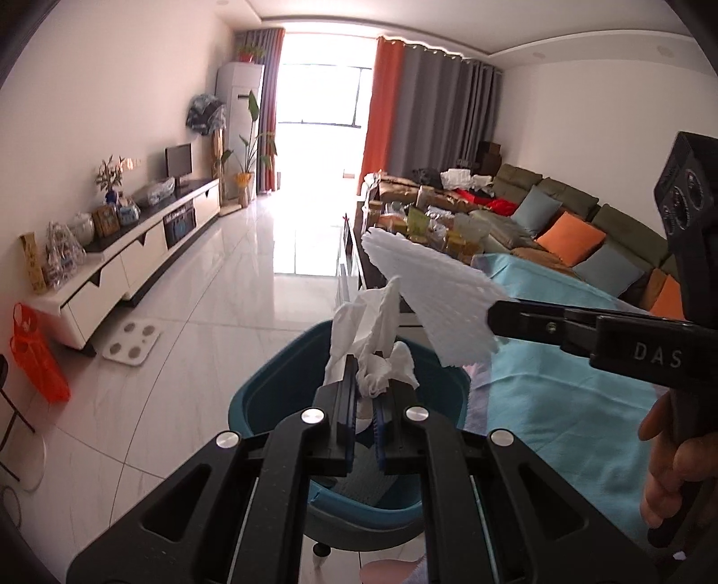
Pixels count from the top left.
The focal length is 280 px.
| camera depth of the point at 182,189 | 1.9 m |
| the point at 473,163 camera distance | 3.2 m |
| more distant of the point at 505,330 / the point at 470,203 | The point at 470,203 |
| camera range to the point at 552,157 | 2.1 m |
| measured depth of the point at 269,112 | 2.7 m |
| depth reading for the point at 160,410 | 0.7 m |
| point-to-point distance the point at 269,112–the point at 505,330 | 3.6 m |
